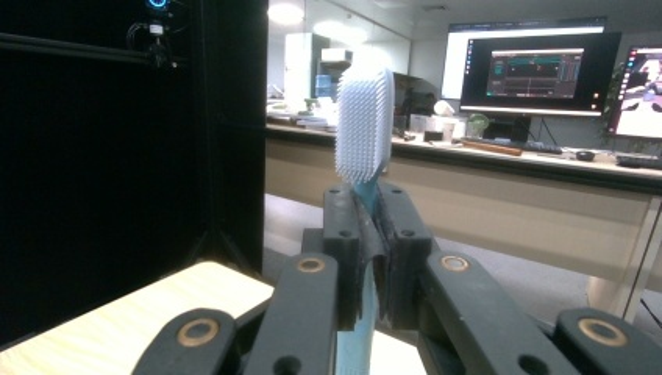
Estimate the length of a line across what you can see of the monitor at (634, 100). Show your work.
Actual span ≈ 34.9 cm
Opposite edges: (634, 47), (634, 136)
Span in the image = 136 - 47 = 89 px
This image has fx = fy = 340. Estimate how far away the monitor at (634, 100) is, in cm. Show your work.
Depth = focal length * actual span / span in the image = 340 * 34.9 / 89 = 133.3 cm
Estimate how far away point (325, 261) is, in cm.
7.1
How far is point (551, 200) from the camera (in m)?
1.23
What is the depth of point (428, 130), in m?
1.54
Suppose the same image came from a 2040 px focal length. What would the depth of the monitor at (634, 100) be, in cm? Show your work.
Depth = focal length * actual span / span in the image = 2040 * 34.9 / 89 = 800.0 cm
